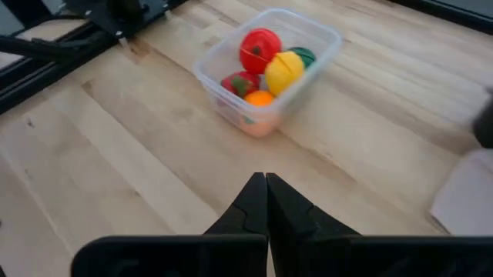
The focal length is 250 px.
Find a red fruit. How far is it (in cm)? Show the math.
Pixel: (240, 83)
Edges: (235, 72), (247, 94)
Size in pixels = sqrt((247 - 235)^2 + (94 - 72)^2) = 25 px
Real size ≈ 3.2 cm
Depth = focal length * real size / size in pixels = 250 * 3.2 / 25 = 32.0 cm
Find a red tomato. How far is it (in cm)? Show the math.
Pixel: (260, 43)
Edges: (244, 66), (272, 32)
Size in pixels = sqrt((272 - 244)^2 + (66 - 32)^2) = 44 px
Real size ≈ 5.6 cm
Depth = focal length * real size / size in pixels = 250 * 5.6 / 44 = 31.8 cm
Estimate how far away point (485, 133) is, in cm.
30.3
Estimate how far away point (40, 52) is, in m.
0.38
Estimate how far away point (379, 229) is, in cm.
27.1
